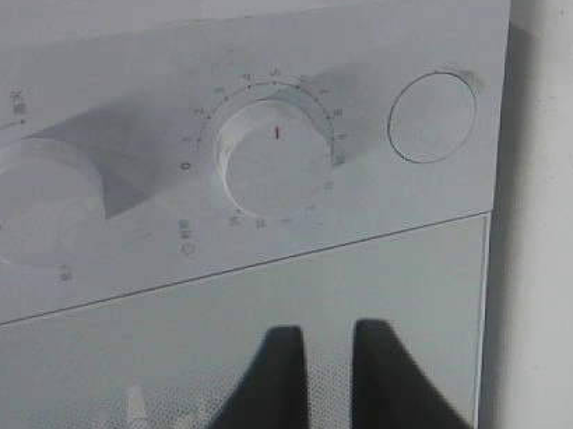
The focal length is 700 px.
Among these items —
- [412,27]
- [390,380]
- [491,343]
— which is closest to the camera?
[390,380]

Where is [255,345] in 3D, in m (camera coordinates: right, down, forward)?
(-0.013, 0.053, 0.282)

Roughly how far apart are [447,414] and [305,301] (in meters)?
0.192

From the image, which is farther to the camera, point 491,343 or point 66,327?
point 491,343

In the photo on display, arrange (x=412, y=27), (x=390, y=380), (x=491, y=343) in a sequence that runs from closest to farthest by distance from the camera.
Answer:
(x=390, y=380) < (x=412, y=27) < (x=491, y=343)

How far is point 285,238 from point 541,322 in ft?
0.364

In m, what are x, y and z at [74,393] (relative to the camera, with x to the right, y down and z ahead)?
(-0.079, 0.067, 0.270)

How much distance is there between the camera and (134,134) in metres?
0.227

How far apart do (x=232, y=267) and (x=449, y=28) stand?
0.380 feet

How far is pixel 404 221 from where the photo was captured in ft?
0.892

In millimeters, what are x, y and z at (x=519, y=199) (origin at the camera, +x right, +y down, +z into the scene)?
(96, -6, 287)

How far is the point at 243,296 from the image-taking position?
27.0cm

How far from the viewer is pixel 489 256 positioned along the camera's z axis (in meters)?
0.317

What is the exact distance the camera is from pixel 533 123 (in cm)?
27.0

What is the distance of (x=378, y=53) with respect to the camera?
0.235 metres

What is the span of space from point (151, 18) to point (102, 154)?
0.046 m

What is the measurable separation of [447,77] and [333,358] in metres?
0.126

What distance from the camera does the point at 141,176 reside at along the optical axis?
0.769 ft

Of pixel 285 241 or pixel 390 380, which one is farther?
pixel 285 241

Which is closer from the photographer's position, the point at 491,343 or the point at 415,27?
the point at 415,27

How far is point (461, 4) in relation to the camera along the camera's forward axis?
9.33 inches

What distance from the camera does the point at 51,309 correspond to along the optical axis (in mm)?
250

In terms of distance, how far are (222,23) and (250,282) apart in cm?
9.9
